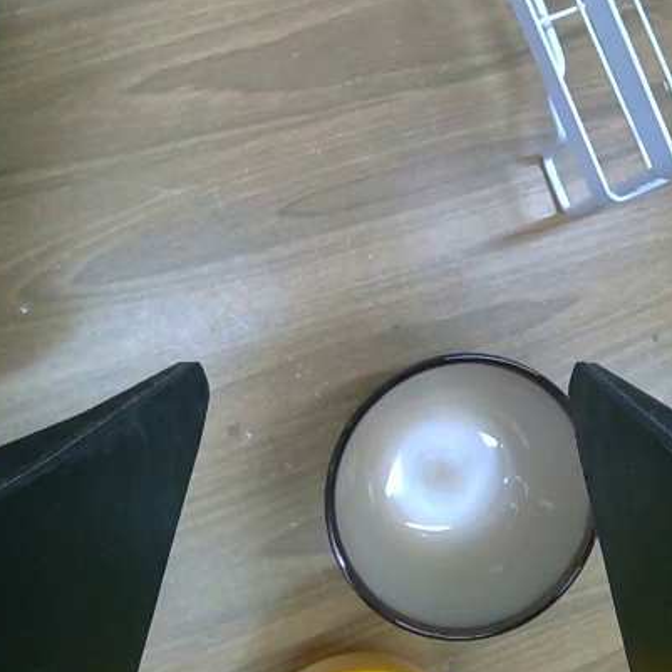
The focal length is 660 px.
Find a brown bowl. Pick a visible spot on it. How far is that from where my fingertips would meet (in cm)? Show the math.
Where the fingertips would meet: pixel (385, 379), depth ≈ 14.9 cm
Brown bowl: pixel (451, 500), depth ≈ 31.4 cm
Forward = object depth - fingertip depth = 31.4 - 14.9 = 16.5 cm
Right of the fingertips ≈ 2.5 cm
Down from the fingertips ≈ 7.9 cm
Total distance = √(forward² + right² + down²) = √(16.5² + 2.5² + 7.9²) = 18.5 cm
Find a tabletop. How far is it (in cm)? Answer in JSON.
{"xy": [206, 104], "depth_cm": 30.5}
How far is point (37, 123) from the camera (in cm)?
29.3
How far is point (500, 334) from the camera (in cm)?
32.4
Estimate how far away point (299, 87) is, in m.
0.31
